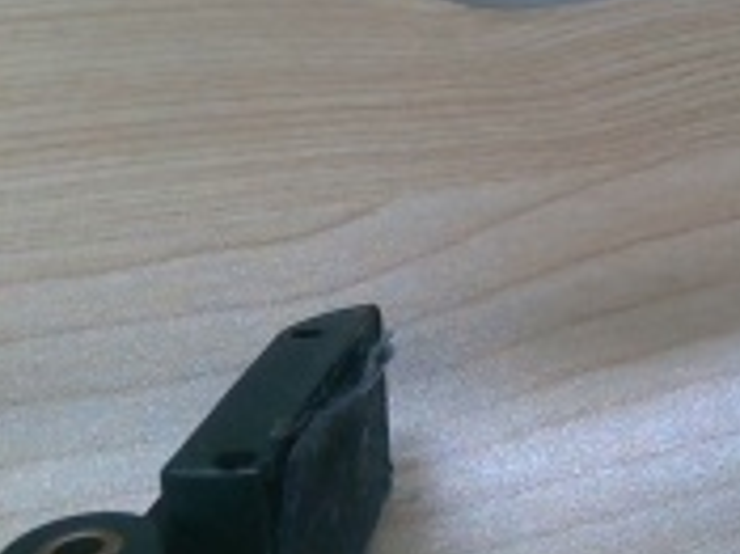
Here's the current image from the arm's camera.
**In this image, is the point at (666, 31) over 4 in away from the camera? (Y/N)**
Y

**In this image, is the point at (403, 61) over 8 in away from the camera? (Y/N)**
N

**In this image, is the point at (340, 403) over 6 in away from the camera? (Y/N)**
N

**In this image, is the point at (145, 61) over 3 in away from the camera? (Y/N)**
Y

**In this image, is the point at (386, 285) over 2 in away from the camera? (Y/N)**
Y

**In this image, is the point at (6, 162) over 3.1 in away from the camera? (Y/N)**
Y

